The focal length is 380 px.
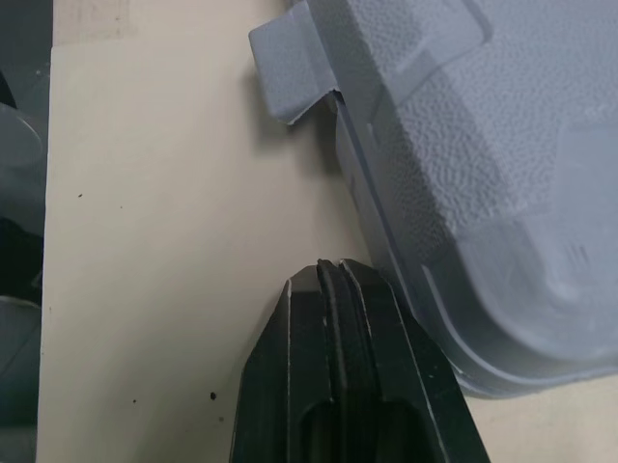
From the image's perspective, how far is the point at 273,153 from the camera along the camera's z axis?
0.385 ft

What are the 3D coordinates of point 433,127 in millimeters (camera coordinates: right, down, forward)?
(20, -18, 64)

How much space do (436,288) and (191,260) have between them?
67 mm

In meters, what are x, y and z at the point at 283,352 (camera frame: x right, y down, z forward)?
(-0.005, 0.019, 0.062)

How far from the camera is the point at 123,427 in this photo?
0.087m

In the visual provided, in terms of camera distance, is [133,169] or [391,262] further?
[133,169]

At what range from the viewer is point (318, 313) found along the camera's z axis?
67mm

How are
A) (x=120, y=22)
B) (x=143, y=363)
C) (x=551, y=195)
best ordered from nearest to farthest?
(x=551, y=195) → (x=143, y=363) → (x=120, y=22)

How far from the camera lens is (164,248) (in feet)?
0.346

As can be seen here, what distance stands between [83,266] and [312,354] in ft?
0.250

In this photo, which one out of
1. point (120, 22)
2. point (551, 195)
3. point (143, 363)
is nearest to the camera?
point (551, 195)

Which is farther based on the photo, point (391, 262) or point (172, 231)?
point (172, 231)

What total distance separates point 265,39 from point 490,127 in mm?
73

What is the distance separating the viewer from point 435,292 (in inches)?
2.60

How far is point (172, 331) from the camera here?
97 millimetres

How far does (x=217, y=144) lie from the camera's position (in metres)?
0.119

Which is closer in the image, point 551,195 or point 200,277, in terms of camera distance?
point 551,195

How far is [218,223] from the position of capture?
0.356ft

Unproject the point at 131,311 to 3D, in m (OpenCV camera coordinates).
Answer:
(-0.047, 0.021, 0.099)

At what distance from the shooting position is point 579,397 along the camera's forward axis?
8.9 centimetres

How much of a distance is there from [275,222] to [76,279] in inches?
2.21
